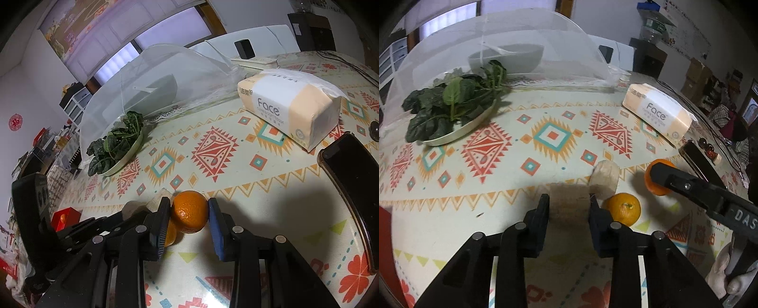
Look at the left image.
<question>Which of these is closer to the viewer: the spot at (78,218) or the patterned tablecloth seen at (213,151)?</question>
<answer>The patterned tablecloth seen at (213,151)</answer>
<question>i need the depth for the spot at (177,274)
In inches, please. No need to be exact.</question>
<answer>5in</answer>
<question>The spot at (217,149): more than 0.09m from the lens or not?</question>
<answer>Yes</answer>
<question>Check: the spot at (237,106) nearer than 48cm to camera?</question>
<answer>Yes</answer>
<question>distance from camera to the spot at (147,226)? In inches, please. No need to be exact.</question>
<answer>3in</answer>
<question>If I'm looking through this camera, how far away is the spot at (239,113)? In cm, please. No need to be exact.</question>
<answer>23cm</answer>
